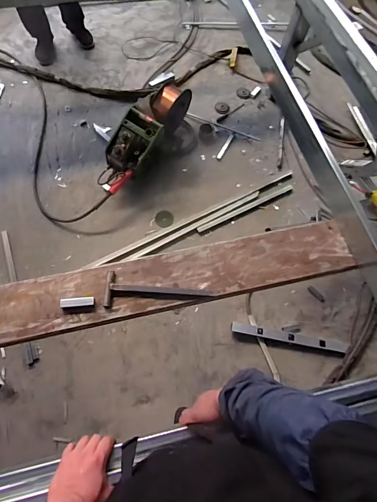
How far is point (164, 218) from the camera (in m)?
1.725
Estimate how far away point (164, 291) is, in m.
0.867
